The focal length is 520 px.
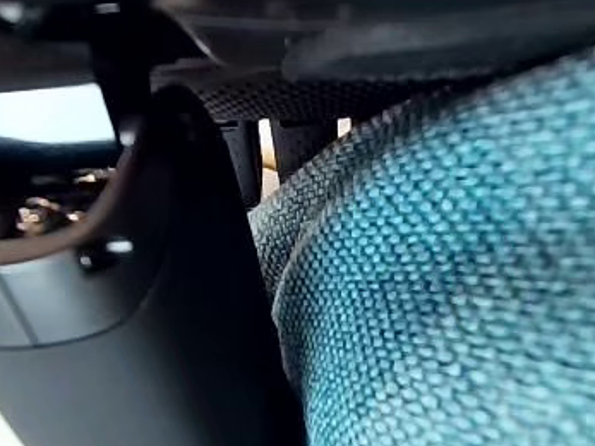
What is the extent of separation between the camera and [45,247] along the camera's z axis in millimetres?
51

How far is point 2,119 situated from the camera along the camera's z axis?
61 mm

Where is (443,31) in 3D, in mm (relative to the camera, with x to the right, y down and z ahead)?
(15, -20, 55)

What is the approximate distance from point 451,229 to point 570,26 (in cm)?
2.4

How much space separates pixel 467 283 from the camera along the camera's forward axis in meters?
0.06

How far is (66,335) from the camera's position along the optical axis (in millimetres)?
54

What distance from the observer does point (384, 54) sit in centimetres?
5.8

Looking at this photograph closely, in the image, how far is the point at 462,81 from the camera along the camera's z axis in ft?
0.21

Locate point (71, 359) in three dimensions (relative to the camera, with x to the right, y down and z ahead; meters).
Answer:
(-0.024, 0.015, 0.056)

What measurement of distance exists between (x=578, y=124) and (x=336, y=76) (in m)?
0.03

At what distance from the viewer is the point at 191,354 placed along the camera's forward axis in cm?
6.1

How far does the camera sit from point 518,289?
0.06 m

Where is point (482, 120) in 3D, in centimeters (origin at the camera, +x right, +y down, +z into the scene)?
(2.2, -1.2, 6.0)

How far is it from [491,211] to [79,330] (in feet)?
0.15

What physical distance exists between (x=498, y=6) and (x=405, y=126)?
1.9 centimetres

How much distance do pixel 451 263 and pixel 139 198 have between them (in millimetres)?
36

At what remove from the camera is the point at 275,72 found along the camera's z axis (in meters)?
0.07
